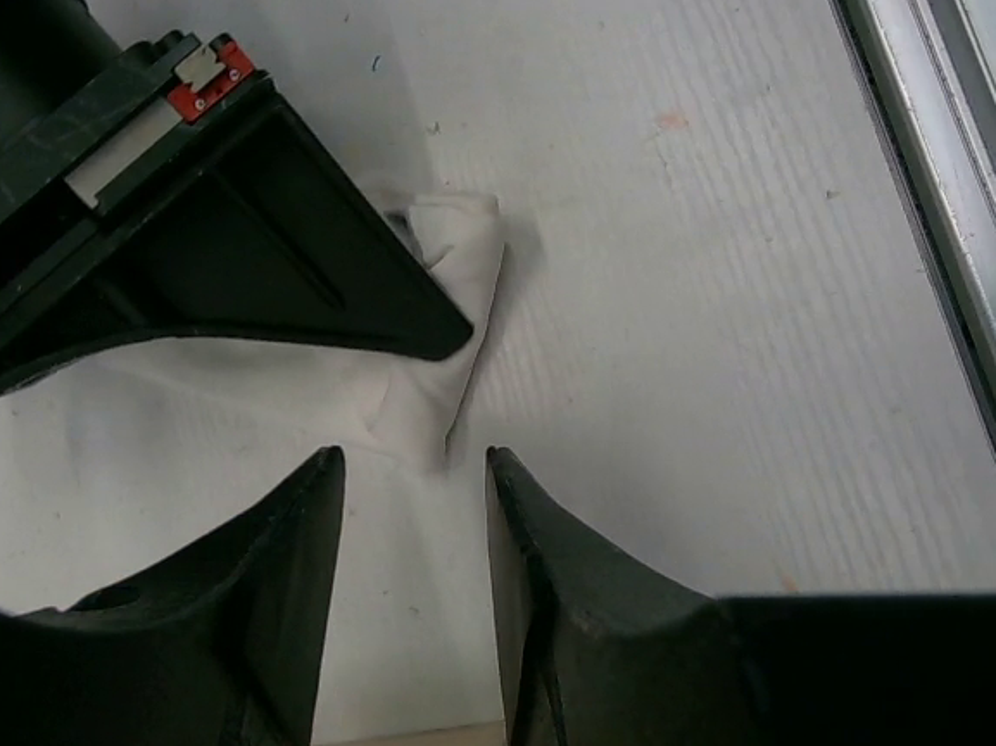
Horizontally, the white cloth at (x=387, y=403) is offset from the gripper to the left.
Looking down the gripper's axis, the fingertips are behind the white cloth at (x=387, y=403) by 2 in.
